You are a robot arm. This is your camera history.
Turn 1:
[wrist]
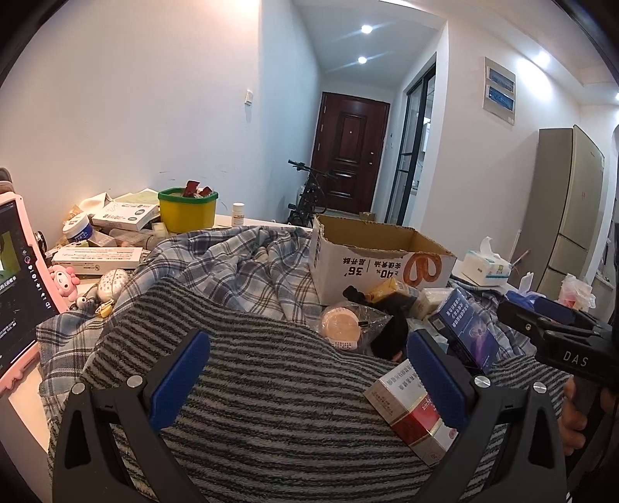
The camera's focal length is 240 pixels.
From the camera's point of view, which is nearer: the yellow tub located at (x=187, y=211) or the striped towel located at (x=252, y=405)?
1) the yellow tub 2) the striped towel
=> 2
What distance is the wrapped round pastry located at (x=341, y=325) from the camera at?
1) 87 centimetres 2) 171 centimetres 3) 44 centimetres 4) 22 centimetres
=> 4
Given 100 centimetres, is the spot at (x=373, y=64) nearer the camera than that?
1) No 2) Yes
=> 1
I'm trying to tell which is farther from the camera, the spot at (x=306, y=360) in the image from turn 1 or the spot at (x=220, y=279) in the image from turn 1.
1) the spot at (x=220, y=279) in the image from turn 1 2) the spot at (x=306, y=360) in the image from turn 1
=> 1
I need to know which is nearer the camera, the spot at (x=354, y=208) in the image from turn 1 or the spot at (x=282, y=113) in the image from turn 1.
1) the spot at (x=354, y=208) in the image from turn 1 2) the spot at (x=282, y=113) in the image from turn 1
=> 2
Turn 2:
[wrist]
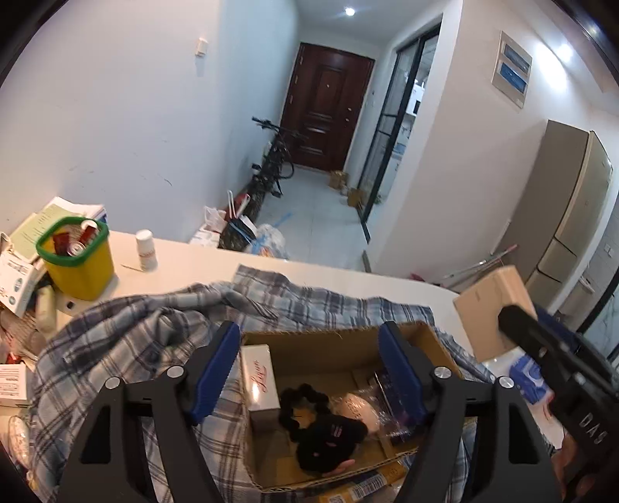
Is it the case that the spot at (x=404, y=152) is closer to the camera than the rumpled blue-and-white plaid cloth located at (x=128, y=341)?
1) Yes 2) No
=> 2
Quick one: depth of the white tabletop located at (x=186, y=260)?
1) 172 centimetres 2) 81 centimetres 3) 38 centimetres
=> 3
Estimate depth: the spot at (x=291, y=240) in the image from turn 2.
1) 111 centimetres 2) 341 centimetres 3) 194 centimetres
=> 3
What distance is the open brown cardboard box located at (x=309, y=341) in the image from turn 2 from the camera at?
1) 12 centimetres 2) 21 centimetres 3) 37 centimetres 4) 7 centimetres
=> 2
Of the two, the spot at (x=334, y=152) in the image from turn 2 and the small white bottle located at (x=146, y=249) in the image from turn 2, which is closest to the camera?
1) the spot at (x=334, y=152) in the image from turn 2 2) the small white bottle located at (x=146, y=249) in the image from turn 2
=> 2
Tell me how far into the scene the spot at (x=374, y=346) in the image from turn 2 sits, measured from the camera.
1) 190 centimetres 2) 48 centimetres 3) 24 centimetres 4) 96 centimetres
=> 3
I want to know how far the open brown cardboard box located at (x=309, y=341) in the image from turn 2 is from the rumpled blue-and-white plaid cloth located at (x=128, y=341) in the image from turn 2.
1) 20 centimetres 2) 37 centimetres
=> 1
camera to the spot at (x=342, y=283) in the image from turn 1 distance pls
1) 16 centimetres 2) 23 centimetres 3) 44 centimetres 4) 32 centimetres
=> 4
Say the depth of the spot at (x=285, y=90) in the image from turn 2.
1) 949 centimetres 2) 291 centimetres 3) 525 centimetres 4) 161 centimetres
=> 2
